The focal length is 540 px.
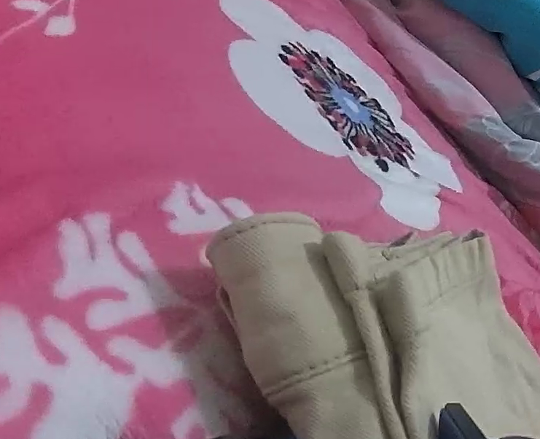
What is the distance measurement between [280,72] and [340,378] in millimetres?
263

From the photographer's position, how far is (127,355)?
12.6 centimetres

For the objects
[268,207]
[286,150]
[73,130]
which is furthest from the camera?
[286,150]

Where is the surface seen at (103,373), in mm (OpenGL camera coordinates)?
(-39, -34, -118)

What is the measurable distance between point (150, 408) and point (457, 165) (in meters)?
0.44

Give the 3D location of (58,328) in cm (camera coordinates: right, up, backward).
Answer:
(-4.9, -2.3, -11.5)

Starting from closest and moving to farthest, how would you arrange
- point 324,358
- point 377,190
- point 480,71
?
point 324,358, point 377,190, point 480,71

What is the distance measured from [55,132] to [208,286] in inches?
2.74

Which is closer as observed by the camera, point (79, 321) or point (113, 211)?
point (79, 321)

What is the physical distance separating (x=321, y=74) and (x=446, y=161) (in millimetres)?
160

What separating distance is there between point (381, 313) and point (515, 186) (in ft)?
1.55

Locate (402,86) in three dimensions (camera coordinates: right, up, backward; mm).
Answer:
(134, 142, -548)

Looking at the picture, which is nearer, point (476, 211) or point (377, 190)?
point (377, 190)

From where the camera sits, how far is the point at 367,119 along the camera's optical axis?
1.331 feet

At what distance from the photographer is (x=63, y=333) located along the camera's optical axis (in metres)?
0.12

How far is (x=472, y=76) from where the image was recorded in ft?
1.81

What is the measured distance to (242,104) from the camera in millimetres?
274

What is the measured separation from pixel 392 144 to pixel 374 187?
99 millimetres

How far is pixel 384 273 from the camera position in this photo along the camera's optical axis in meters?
0.13

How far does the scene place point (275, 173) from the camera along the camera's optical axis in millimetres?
246

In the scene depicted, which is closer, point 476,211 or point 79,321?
point 79,321

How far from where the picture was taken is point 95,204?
0.15m

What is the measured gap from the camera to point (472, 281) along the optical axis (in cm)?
21.1
